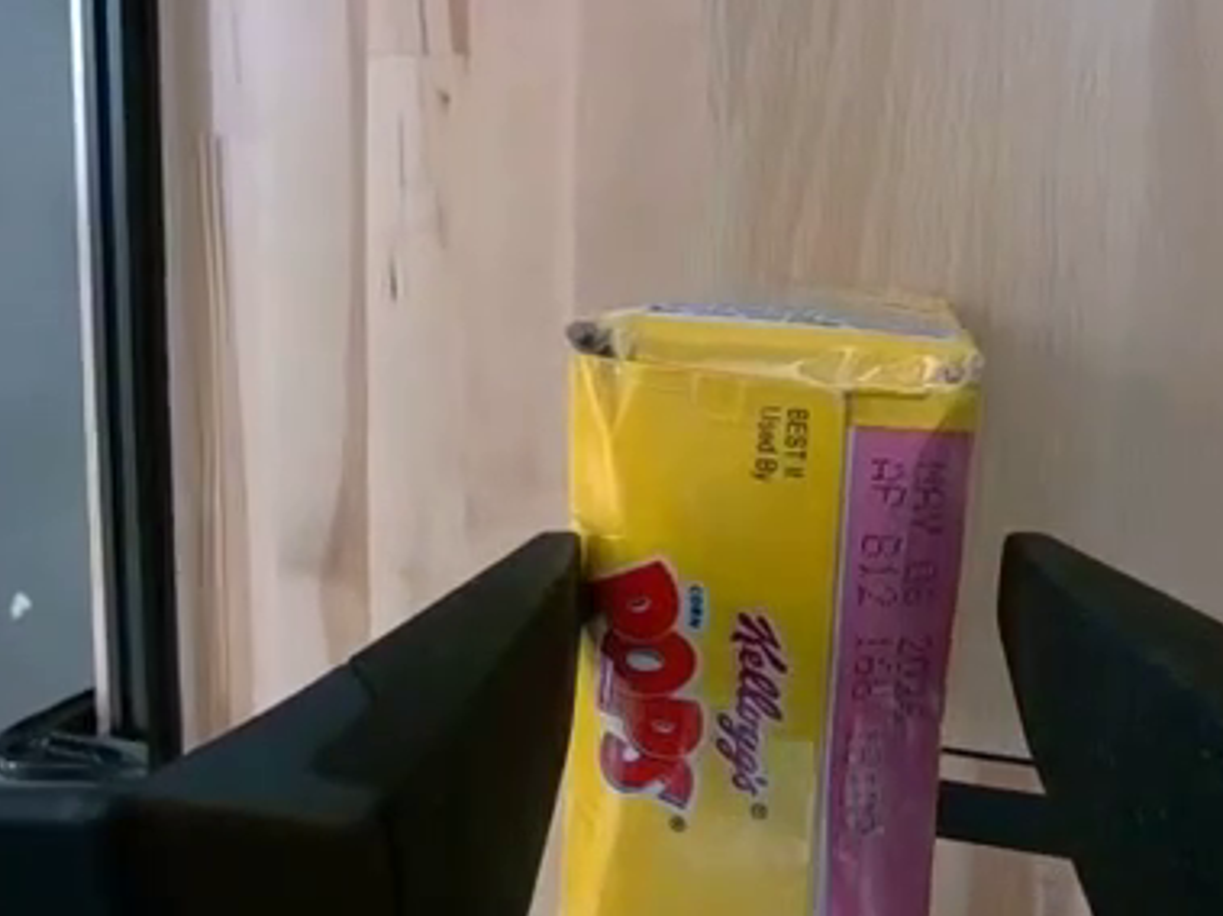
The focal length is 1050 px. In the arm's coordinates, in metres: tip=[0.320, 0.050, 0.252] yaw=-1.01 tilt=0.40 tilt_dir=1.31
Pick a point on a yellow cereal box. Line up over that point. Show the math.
Yellow cereal box: at (737, 685)
Where the gripper would land: (807, 584)
Error right in the image ~ -0.006 m
Error up in the image ~ -0.010 m
Image right, in the arm's axes = (cos(yaw), sin(yaw)) = (cos(-1.01), sin(-1.01)) = (0.532, -0.847)
Image up, in the arm's axes = (-sin(yaw), cos(yaw)) = (0.847, 0.532)
Move = error right * image right + error up * image up = -0.006 * (0.532, -0.847) + (-0.010) * (0.847, 0.532) = (-0.012, 0.000) m
New position = tip + move = (0.320, 0.050) + (-0.012, 0.000) = (0.308, 0.050) m
Length of the move = sqrt((-0.012)**2 + 0.000**2) = 0.012 m
Lined up before moving (within 0.02 m)? 0.012 < 0.02, so yes
